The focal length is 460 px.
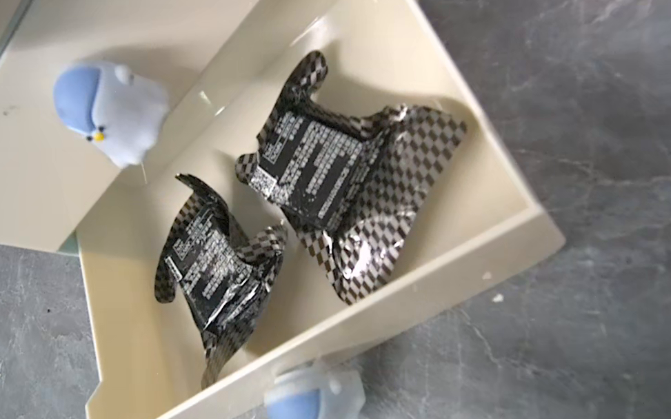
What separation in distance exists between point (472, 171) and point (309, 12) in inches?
3.78

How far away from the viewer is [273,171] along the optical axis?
0.18 m

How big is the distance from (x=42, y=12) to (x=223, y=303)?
11.0cm

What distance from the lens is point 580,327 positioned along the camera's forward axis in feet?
0.44

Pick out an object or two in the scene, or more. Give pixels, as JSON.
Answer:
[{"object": "drawer", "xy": [431, 299]}]

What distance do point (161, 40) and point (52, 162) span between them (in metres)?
0.06

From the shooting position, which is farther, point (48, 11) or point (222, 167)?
point (222, 167)

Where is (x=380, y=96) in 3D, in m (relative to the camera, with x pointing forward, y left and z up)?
(0.185, -0.016, 0.040)

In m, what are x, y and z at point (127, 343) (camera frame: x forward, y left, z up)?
(0.194, 0.093, -0.056)

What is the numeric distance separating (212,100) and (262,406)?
0.432 ft

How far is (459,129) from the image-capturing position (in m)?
0.15

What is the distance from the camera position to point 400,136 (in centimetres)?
16.3

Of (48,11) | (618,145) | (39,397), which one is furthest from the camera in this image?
(39,397)

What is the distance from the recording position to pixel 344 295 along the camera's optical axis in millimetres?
171

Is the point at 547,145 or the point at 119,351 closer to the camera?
the point at 547,145

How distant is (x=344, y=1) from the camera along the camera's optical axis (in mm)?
201

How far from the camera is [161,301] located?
204 mm

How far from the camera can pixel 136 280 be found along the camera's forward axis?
215mm
